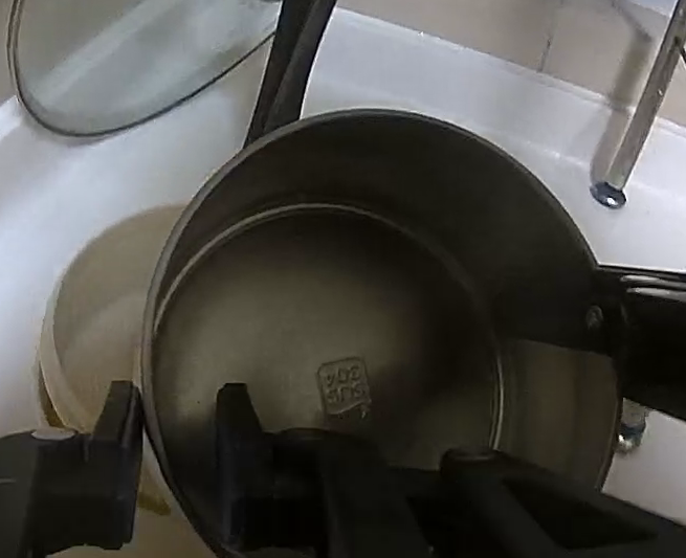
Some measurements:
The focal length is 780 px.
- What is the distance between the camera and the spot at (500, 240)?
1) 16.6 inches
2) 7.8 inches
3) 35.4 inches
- 2
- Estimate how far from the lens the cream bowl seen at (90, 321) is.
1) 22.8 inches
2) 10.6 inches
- 2
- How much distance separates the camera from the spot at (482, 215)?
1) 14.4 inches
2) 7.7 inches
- 2
